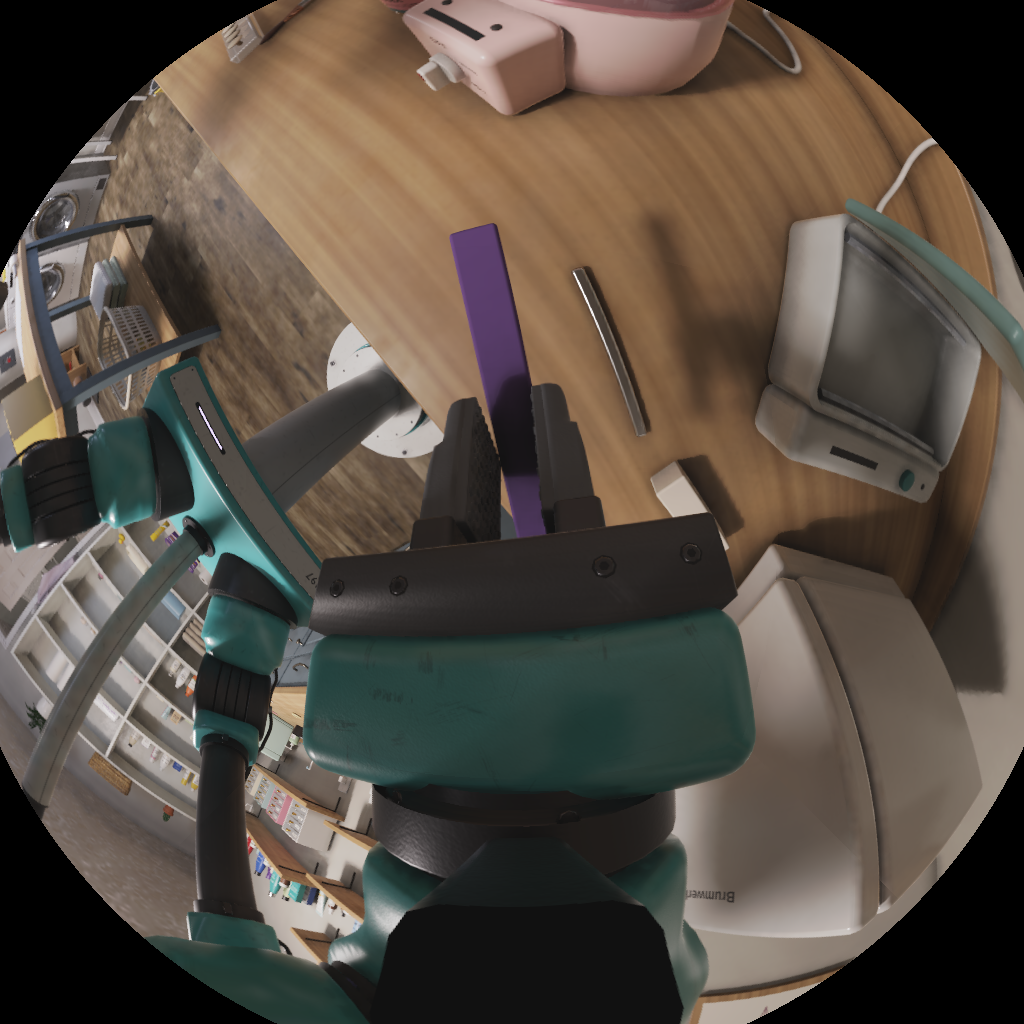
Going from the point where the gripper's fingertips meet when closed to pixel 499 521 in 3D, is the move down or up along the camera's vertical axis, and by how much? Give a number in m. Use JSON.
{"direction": "down", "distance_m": 0.035}

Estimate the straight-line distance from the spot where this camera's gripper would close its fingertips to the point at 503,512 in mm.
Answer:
903

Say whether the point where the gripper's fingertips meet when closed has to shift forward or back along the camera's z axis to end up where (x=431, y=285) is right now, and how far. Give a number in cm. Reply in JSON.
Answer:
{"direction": "forward", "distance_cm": 6.2}

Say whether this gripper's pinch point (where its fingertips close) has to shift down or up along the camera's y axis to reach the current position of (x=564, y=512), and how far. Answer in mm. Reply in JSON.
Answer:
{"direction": "down", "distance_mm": 32}

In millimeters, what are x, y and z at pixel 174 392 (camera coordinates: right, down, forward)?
(-449, -159, 271)

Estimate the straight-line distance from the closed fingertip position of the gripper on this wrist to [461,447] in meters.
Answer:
0.034

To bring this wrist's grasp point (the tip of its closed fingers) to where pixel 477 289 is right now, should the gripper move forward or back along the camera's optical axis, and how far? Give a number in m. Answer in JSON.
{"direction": "back", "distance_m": 0.019}

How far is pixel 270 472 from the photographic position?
0.491m

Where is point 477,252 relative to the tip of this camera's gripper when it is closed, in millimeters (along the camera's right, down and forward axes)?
(-14, -65, -27)

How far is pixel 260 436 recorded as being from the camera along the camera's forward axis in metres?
0.514

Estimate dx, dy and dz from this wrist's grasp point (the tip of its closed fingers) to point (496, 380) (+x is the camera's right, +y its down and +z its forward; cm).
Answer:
(-0.7, -1.9, -0.3)

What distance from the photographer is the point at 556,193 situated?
5.62 inches

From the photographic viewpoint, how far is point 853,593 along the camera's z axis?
198mm

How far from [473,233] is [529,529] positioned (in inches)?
5.03

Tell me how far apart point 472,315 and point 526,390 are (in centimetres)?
3.6

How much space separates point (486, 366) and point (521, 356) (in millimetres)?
14

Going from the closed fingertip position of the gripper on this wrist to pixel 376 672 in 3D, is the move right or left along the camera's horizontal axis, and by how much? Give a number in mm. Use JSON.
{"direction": "left", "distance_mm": 28}

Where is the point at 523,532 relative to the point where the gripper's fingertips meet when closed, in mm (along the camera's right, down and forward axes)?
(4, 41, 27)

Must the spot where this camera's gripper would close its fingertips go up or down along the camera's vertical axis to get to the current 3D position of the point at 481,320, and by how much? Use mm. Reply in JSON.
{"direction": "up", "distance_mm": 40}

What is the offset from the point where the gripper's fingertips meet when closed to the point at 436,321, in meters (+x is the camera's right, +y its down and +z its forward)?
(-0.053, -0.099, 0.078)
